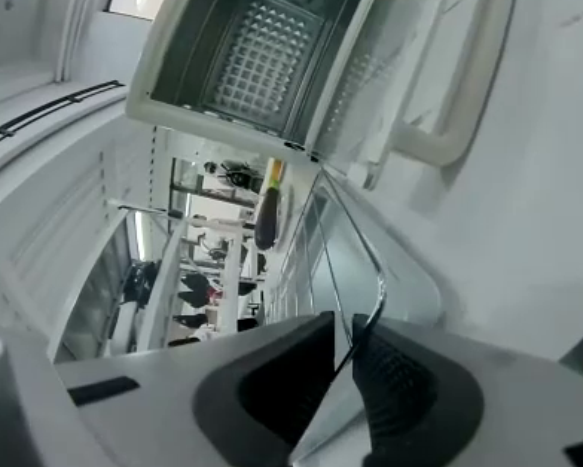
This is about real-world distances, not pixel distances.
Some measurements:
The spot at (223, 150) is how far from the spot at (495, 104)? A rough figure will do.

About 464 cm.

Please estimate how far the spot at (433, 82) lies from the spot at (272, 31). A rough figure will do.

About 47 cm.

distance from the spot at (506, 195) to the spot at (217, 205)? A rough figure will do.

About 592 cm.

